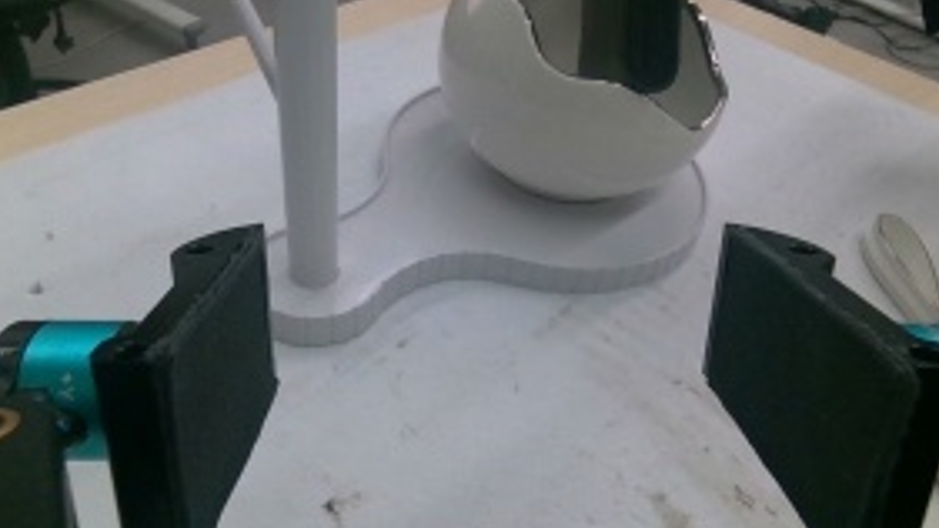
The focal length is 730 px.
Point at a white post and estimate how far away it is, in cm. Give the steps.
Position in the image: (295, 21)
Endpoints: (279, 76), (335, 76)
Apparent size = 335 - 279 = 56 px
Actual size ~ 1.8 cm
Distance = focal length * actual size / apparent size = 730 * 1.8 / 56 = 23.5 cm
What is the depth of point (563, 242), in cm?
33.0
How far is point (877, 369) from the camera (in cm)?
7.3
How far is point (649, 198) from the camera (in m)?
0.365
